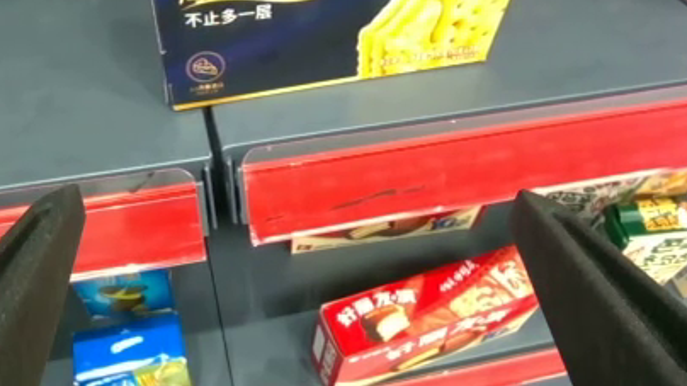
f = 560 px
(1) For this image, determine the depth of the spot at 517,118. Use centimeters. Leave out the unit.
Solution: 28.1
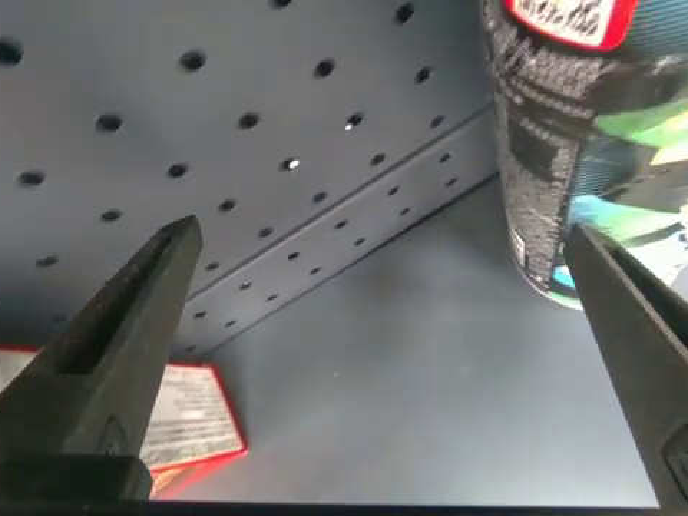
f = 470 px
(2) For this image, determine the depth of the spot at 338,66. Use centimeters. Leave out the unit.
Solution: 12.6
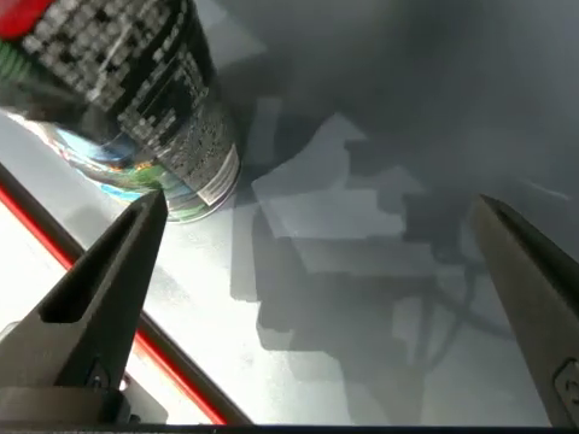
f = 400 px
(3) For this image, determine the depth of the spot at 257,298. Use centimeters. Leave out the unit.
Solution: 20.1
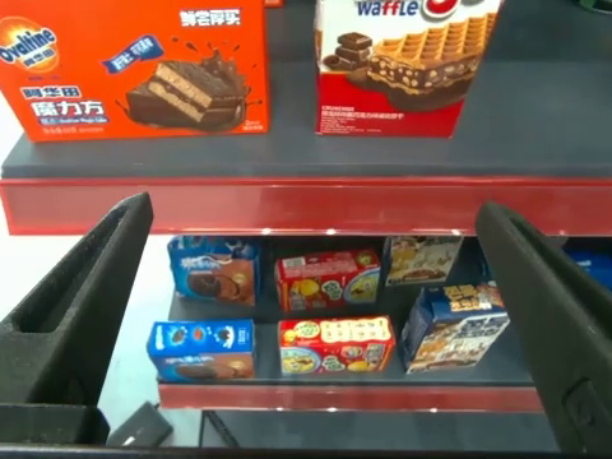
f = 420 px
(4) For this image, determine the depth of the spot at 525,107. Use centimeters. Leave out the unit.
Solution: 32.6
